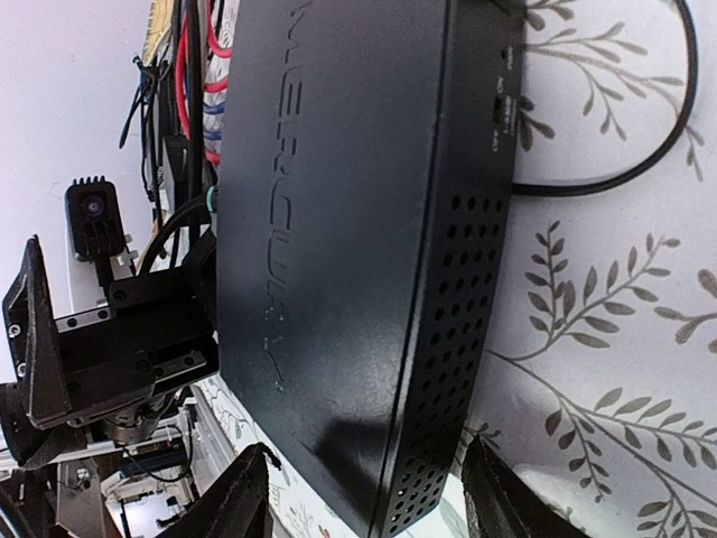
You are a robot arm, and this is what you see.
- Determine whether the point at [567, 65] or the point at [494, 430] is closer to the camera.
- That would be the point at [567, 65].
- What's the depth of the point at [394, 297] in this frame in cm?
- The point at [394, 297] sits about 6.8 centimeters away.
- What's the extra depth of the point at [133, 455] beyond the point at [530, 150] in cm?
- The point at [133, 455] sits 70.2 centimeters further back.
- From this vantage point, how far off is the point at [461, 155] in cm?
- 6.1 centimeters from the camera.
